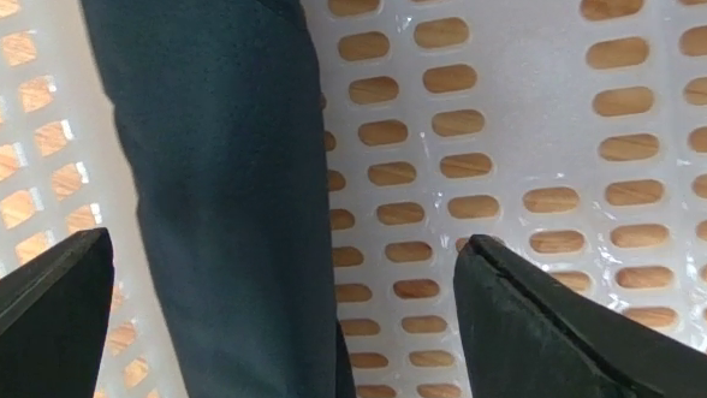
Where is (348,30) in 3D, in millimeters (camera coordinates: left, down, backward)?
(1, -34, -157)

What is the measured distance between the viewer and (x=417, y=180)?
167 millimetres

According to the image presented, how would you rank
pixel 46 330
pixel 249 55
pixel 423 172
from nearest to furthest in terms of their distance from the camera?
pixel 46 330, pixel 249 55, pixel 423 172

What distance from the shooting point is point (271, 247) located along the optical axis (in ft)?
0.520

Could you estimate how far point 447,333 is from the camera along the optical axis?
0.184 meters

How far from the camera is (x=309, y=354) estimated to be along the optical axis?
0.169 metres

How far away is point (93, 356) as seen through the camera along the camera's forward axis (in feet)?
0.443

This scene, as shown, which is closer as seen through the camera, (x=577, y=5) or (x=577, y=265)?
(x=577, y=5)

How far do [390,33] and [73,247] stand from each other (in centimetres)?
7.3

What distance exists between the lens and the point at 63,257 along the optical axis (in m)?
0.126

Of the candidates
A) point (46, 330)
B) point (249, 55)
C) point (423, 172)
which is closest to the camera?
point (46, 330)

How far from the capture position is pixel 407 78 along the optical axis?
0.158 meters

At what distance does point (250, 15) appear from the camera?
14.0cm

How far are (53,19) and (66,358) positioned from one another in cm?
8.4

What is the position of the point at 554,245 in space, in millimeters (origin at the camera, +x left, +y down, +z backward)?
(-41, 10, -167)

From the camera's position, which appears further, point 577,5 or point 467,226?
point 467,226

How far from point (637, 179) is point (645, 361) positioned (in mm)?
75

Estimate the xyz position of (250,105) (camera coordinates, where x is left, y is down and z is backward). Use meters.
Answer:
(0.020, -0.018, -0.147)

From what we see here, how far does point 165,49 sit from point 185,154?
0.070 feet

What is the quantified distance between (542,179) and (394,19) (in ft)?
0.144

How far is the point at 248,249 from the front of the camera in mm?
159
